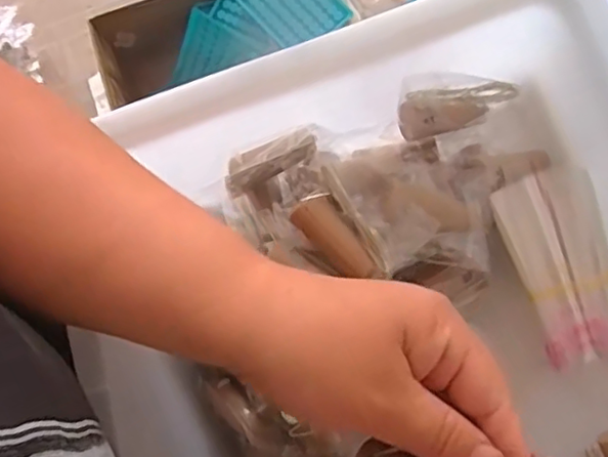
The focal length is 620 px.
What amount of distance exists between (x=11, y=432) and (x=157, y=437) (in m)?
0.17

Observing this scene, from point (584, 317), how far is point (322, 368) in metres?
0.20

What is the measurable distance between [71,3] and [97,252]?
2.709 ft

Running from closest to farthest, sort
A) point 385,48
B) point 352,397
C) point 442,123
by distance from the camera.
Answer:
point 352,397 < point 385,48 < point 442,123

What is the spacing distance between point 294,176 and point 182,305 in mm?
149

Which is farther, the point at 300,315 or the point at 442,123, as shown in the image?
the point at 442,123

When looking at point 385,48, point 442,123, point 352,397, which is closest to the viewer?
point 352,397

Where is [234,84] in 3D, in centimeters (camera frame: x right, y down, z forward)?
(-3.4, -7.1, 30.5)

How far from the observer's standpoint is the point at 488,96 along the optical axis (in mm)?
333

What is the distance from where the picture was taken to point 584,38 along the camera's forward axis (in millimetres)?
296

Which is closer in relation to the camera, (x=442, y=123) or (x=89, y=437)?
(x=89, y=437)

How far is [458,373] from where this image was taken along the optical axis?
0.23 meters

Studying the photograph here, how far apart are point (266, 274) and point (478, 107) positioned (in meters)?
0.17

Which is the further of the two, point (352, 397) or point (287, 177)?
point (287, 177)

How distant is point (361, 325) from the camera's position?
0.736 ft

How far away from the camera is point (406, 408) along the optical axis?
221 mm

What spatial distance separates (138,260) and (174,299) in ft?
0.07

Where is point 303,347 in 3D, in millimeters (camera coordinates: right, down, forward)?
(0, 42, 221)

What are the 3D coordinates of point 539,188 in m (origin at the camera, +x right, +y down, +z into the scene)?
(0.134, -0.023, 0.340)

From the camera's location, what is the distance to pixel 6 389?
211 mm

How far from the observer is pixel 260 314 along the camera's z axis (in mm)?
224

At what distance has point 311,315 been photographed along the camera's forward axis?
8.83 inches

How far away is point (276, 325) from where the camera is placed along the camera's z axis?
0.22m
